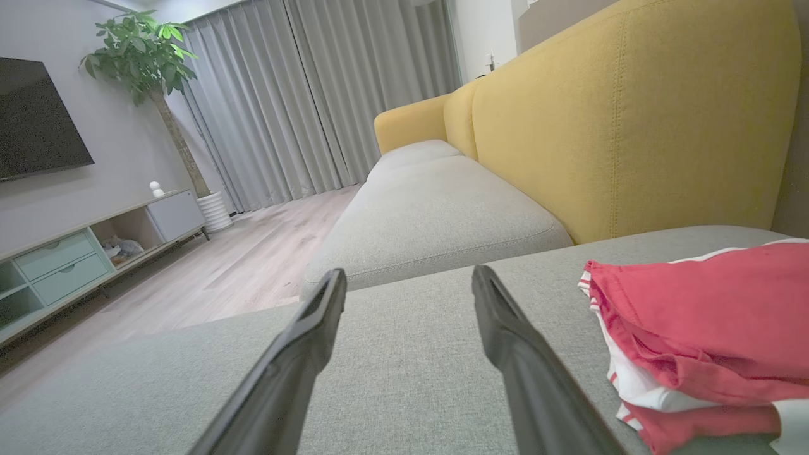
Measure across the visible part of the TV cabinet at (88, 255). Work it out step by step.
True span: about 36.9 cm
Edge pixels: (73, 227), (104, 284)
Apparent span = sqrt((104 - 73)^2 + (284 - 227)^2) = 65 px
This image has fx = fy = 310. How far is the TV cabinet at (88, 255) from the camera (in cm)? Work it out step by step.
Distance from the camera = focal length * true span / apparent span = 310 * 36.9 / 65 = 176.0 cm
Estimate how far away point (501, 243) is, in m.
0.574
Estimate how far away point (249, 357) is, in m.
0.344
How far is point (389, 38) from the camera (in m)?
3.183
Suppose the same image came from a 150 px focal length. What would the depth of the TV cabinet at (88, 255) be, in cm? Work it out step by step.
Distance from the camera = focal length * true span / apparent span = 150 * 36.9 / 65 = 85.2 cm
